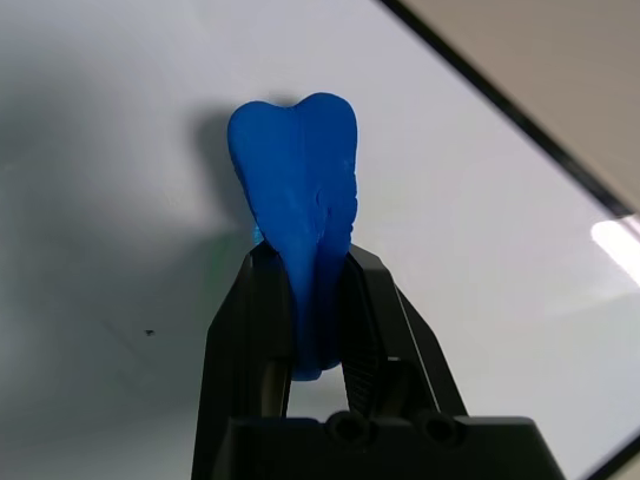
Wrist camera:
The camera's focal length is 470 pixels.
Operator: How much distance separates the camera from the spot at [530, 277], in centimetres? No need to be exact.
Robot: 18 centimetres
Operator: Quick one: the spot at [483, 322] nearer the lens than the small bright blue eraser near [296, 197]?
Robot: No
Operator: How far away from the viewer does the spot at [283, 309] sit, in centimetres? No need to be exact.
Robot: 9 centimetres
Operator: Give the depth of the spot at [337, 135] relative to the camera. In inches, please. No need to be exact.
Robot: 5 inches
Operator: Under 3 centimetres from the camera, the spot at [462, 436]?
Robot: No
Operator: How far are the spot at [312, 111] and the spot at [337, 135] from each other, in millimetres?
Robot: 9 millimetres
